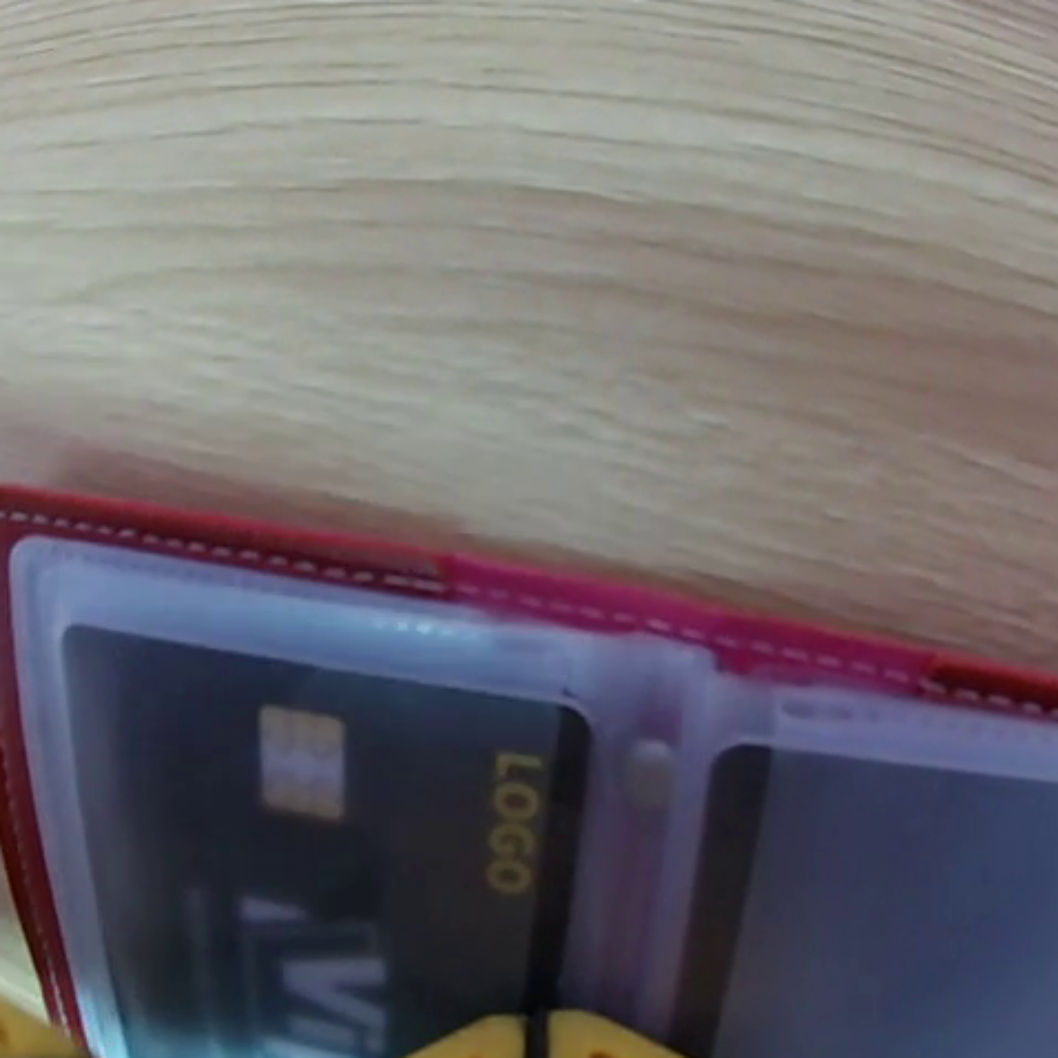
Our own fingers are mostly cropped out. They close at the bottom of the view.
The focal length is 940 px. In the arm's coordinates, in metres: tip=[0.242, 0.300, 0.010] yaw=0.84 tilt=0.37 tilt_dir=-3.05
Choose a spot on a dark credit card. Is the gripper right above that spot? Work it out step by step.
Dark credit card: pixel (341, 870)
Going straight down, the gripper lands at: (558, 1029)
Offset right in the picture ≈ -0.019 m
Offset up in the picture ≈ 0.022 m
Picture right, in the arm's axes = (cos(yaw), sin(yaw)) = (cos(0.84), sin(0.84)) = (0.667, 0.745)
Picture up, in the arm's axes = (-sin(yaw), cos(yaw)) = (-0.745, 0.667)
Move = offset right × picture right + offset up × picture up = -0.019 × (0.667, 0.745) + 0.022 × (-0.745, 0.667) = (-0.029, 0.001) m
New position = tip + move = (0.242, 0.300) + (-0.029, 0.001) = (0.213, 0.301) m
Length of the move = √((-0.029)² + 0.001²) = 0.029 m
Lined up (within 0.02 m)? 0.029 ≥ 0.02, so no
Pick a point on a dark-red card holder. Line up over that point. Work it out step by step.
Dark-red card holder: pixel (1, 627)
Going straight down, the gripper lands at: (558, 1029)
Offset right in the picture ≈ -0.062 m
Offset up in the picture ≈ 0.042 m
Picture right, in the arm's axes = (cos(yaw), sin(yaw)) = (cos(0.84), sin(0.84)) = (0.667, 0.745)
Picture up, in the arm's axes = (-sin(yaw), cos(yaw)) = (-0.745, 0.667)
Move = offset right × picture right + offset up × picture up = -0.062 × (0.667, 0.745) + 0.042 × (-0.745, 0.667) = (-0.073, -0.018) m
New position = tip + move = (0.242, 0.300) + (-0.073, -0.018) = (0.169, 0.282) m
Length of the move = √((-0.073)² + (-0.018)²) = 0.075 m
Lined up before the move (within 0.02 m)? 0.075 ≥ 0.02, so no
